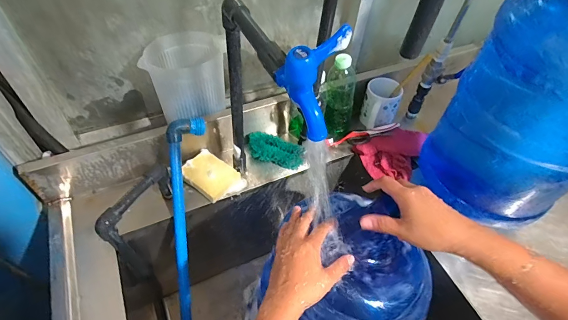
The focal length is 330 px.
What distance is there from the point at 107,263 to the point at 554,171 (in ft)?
2.37

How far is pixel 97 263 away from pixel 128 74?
0.36 meters

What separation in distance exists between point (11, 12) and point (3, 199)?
0.33 metres

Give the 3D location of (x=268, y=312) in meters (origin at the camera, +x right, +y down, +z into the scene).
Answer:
(-0.018, 0.180, 0.386)

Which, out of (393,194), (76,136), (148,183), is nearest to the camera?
(393,194)

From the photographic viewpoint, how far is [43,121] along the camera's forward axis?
644 mm

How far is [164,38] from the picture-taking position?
2.078 feet

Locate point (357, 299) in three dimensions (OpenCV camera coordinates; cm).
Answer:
(10.0, 18.8, 44.1)

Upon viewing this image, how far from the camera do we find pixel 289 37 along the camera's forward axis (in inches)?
29.60

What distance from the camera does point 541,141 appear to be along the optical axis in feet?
1.50

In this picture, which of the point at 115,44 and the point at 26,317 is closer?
the point at 115,44

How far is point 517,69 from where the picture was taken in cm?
43.8

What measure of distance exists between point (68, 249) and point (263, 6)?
589 millimetres

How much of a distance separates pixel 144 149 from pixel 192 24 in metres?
0.26

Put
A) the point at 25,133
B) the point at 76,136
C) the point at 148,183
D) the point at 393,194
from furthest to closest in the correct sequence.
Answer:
the point at 76,136, the point at 25,133, the point at 148,183, the point at 393,194

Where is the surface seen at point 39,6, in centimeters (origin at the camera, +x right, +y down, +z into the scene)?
(-39.0, -24.5, 52.0)

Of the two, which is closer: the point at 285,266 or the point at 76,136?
the point at 285,266

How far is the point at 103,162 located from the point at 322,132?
47.5cm

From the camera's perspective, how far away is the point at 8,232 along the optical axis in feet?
2.17

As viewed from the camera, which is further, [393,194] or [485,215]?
[485,215]

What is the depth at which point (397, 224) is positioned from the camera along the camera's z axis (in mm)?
402

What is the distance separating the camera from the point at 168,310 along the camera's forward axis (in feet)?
2.75

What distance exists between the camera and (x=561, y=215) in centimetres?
66.8
